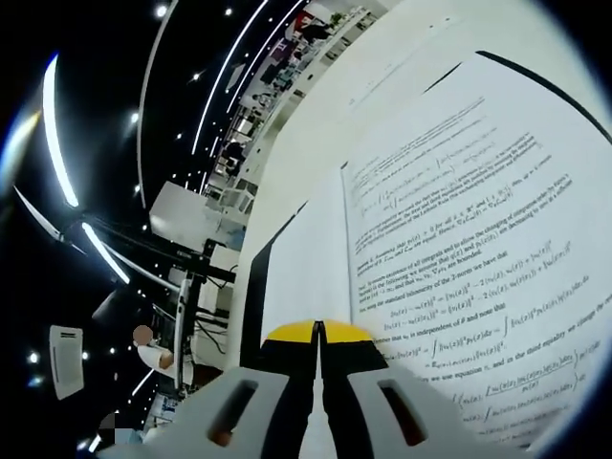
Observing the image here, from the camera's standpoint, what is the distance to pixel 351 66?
0.359 m

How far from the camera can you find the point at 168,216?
3.505 m

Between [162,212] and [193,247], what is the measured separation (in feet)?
3.640

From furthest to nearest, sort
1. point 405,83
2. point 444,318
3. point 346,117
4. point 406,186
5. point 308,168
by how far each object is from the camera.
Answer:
point 308,168 → point 346,117 → point 405,83 → point 406,186 → point 444,318

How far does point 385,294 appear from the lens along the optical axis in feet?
0.335

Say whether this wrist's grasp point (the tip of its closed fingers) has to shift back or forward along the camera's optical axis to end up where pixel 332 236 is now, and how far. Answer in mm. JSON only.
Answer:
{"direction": "forward", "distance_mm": 45}

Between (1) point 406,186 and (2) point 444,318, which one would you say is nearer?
(2) point 444,318

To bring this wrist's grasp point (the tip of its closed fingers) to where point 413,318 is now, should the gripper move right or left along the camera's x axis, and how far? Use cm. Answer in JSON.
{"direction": "right", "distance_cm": 4.3}

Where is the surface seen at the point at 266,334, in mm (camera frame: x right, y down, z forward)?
(-61, 129, 232)

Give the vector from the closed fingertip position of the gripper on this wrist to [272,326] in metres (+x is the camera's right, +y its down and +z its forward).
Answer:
(-0.055, 0.050, 0.097)

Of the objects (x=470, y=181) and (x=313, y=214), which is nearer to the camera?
(x=470, y=181)

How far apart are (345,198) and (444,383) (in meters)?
0.153

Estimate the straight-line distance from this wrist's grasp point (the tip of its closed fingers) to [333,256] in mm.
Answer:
56

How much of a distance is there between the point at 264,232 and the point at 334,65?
659 mm

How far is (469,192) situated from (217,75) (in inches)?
221.50

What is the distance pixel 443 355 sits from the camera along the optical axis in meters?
0.061

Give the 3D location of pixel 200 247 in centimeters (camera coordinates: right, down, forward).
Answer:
(-260.3, 30.6, 409.9)

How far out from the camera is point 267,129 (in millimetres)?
2229

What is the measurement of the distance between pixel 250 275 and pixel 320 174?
9.91 inches

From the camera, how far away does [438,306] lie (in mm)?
74

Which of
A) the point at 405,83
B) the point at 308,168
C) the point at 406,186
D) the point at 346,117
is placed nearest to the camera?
the point at 406,186

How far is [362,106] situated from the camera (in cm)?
22.9

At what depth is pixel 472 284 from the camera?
0.206 feet

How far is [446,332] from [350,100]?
0.333 meters

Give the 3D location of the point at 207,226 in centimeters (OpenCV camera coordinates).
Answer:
(-222.9, -16.1, 383.3)

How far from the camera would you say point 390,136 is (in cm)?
14.5

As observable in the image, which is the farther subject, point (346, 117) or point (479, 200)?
point (346, 117)
